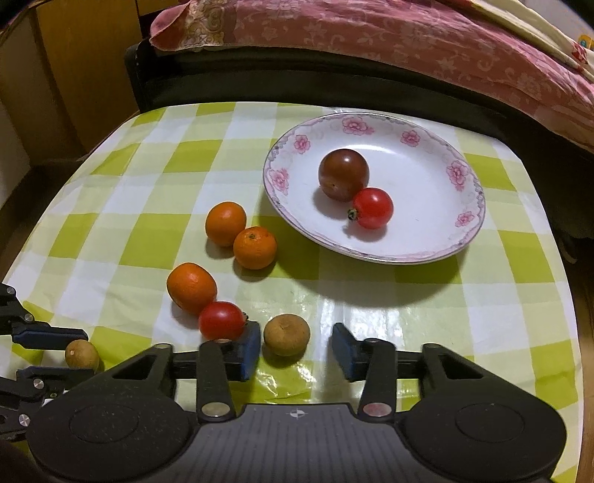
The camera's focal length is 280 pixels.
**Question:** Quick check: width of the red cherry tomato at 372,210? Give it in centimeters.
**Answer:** 3.0 cm

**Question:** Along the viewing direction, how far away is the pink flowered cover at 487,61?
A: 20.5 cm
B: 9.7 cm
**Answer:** A

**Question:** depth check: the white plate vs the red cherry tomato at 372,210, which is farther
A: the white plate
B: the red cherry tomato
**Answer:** A

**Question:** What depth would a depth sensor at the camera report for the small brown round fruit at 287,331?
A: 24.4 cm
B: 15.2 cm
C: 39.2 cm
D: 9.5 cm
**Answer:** B

